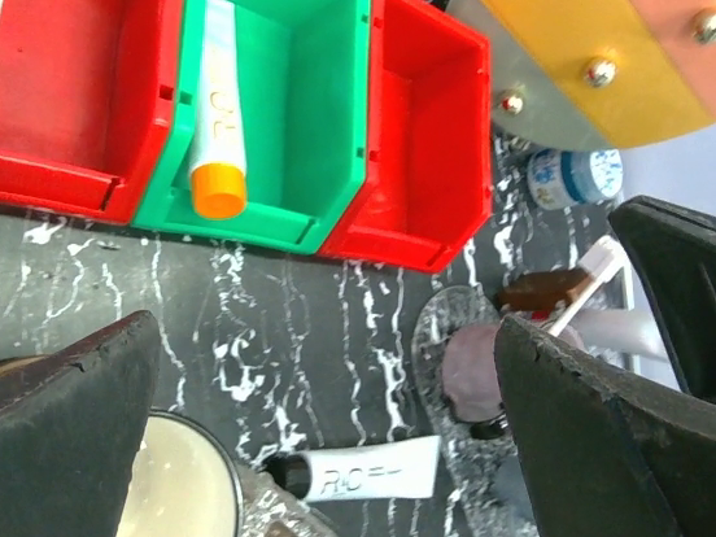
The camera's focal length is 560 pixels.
From the camera's point of view, how much farther is the surface at (398, 479) than the surface at (515, 397)? In cm, please.
Answer:
about 29.0 centimetres
From the camera's point of view, how much farther is the surface at (513, 14) than the surface at (180, 271)? In cm, please.
Answer:
about 6.4 centimetres
The surface at (455, 112) is how far from the camera? In cm, please.
Answer:
about 43.8 centimetres
From this vantage point, how far off is the surface at (293, 276)? In cm, please.
Answer:
about 39.2 centimetres
Can you measure the surface at (398, 479) to the surface at (293, 276)? In cm, please.
Answer:
about 17.3 centimetres
Can you tell how far the surface at (662, 13) is from the camera? In cm, please.
Answer:
about 37.3 centimetres
How far is the surface at (455, 112) from the surface at (180, 271)? In cm, please.
Answer:
about 24.3 centimetres
